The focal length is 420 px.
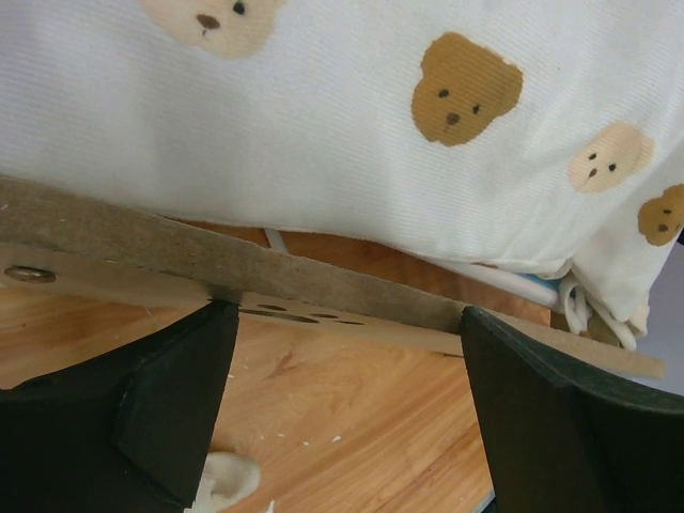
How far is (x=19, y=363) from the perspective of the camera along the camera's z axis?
18.9cm

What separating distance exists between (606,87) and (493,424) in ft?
0.45

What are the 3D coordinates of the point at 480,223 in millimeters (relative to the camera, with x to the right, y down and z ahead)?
(56, -16, 178)

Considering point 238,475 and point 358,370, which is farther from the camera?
point 358,370

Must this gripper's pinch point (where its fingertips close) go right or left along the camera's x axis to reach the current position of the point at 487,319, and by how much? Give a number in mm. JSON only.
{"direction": "right", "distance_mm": 43}

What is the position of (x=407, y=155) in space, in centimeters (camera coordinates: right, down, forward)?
(2.1, -3.7, 14.6)

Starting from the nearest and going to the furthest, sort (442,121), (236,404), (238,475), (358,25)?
(358,25), (442,121), (238,475), (236,404)

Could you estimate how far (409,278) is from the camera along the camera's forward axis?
0.36 m

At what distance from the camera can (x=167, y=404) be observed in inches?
3.72

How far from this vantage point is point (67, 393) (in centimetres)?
6.4

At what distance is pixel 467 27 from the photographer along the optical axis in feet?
0.43

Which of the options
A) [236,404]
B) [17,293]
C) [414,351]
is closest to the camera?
[17,293]

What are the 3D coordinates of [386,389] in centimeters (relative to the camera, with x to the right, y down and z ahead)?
(3.0, 10.3, 33.1)

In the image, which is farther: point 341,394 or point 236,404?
point 341,394

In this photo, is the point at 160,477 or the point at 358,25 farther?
the point at 358,25

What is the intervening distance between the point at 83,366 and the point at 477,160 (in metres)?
0.14

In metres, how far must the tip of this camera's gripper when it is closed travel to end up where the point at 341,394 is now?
0.17

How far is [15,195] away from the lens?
8.2 centimetres

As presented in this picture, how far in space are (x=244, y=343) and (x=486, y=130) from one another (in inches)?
7.33

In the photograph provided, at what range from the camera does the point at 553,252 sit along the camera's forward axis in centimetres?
21.5

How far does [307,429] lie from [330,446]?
0.03 m

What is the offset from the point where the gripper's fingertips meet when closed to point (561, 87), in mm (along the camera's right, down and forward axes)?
(80, -83, 5)

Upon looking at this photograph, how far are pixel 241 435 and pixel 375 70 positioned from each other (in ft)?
0.72

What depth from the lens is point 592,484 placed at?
0.07 meters

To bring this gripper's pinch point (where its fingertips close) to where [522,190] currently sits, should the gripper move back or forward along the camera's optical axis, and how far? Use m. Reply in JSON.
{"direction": "forward", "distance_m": 0.029}

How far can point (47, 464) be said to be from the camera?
0.06 m

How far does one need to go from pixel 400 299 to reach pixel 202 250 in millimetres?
66
